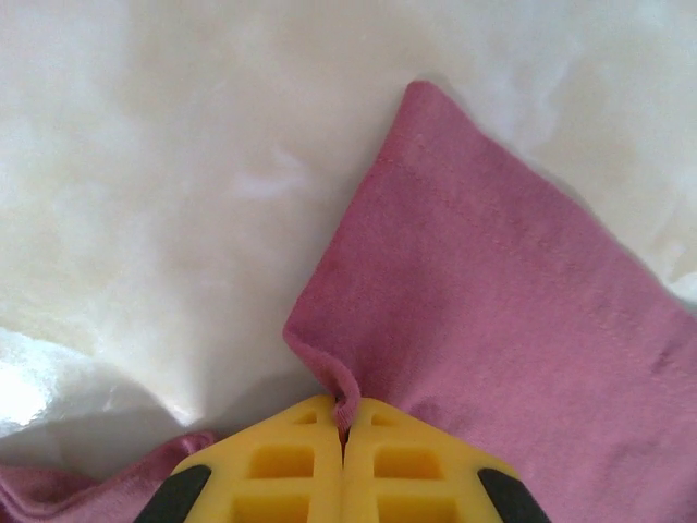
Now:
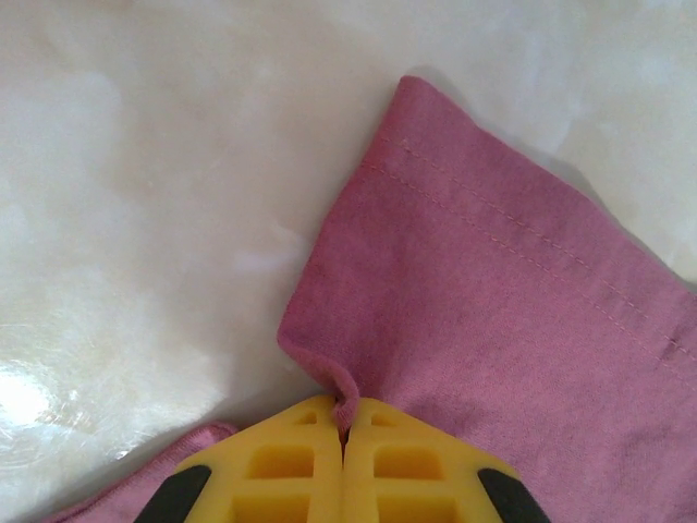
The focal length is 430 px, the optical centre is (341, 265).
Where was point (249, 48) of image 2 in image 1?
out of view
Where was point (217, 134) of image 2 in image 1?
[222, 55]
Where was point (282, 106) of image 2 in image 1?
[286, 30]
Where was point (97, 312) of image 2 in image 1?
[98, 229]
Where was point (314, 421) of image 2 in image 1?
on the gripper
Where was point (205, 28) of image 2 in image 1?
out of view
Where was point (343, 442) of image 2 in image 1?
on the gripper
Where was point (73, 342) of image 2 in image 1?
[73, 260]
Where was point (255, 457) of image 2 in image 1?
on the gripper
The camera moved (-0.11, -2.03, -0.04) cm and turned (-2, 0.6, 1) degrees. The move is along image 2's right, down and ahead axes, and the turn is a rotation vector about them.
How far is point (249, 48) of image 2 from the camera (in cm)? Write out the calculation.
Match in image 1: out of view, so can't triangulate
Depth: about 8.7 cm
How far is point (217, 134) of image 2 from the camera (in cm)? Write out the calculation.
Match in image 1: (222, 55)
Lens distortion: small
Without the rotation = (222, 55) rotated by (2, -0.6, -1) degrees = (211, 38)
Disparity in y = 38 - 134 = -96 px
Pixels from centre = 38 - 265 = -227 px
Depth = (focal length * move down - pixels from centre * move ahead) / disparity = (430 * (-2.03) - (-227) * (-0.04)) / (-96) = (-872.9 - 9.08) / (-96) = -881.98 / (-96) = 9.2 cm
